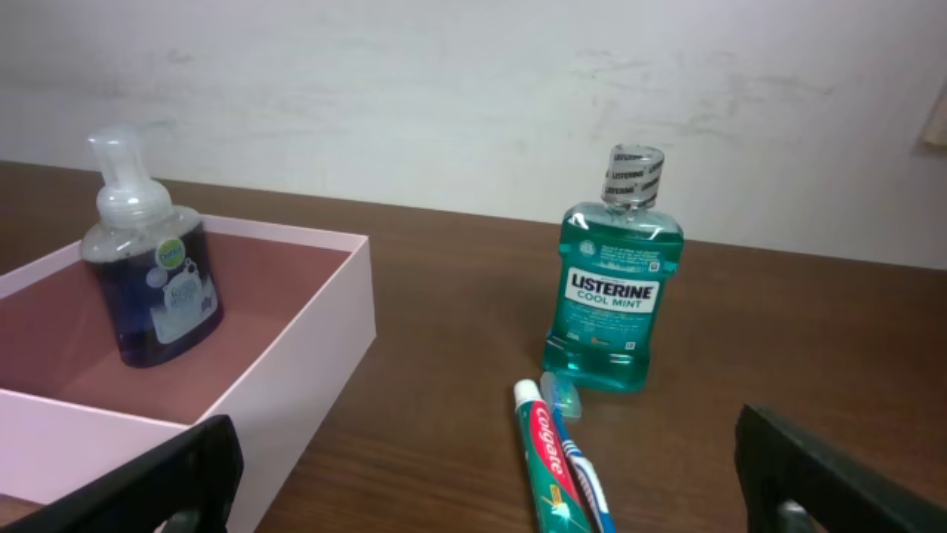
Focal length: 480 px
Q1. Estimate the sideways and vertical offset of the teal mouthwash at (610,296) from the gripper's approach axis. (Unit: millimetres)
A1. Move the gripper 92 millimetres right and 80 millimetres down.

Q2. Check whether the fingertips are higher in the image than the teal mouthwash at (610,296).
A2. No.

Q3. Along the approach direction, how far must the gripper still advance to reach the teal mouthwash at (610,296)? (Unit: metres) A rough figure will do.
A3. Around 0.21 metres to go.

